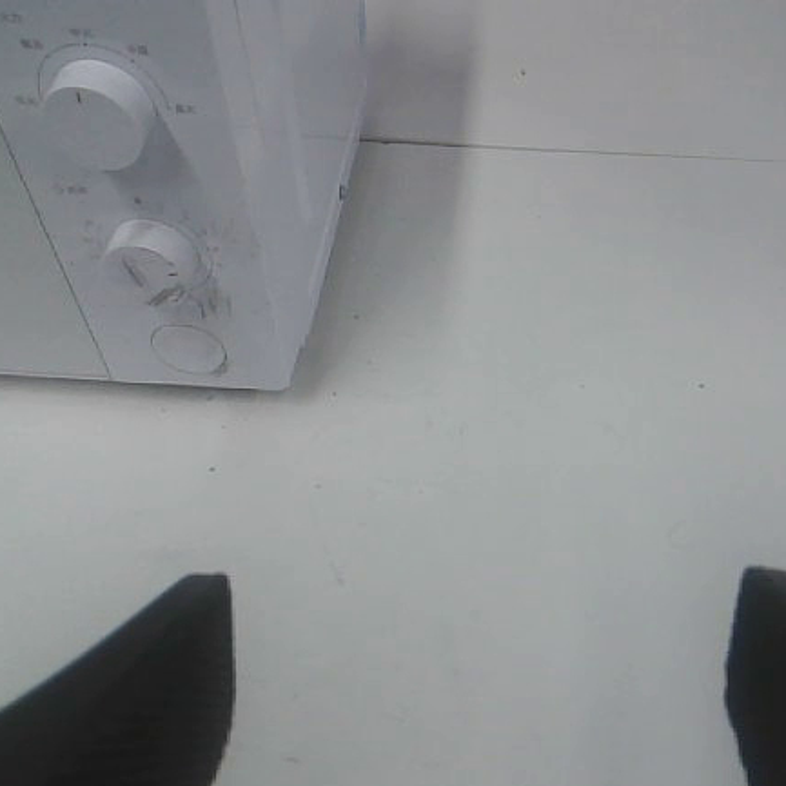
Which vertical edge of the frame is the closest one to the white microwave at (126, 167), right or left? Left
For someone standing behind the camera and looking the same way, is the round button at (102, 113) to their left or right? Left
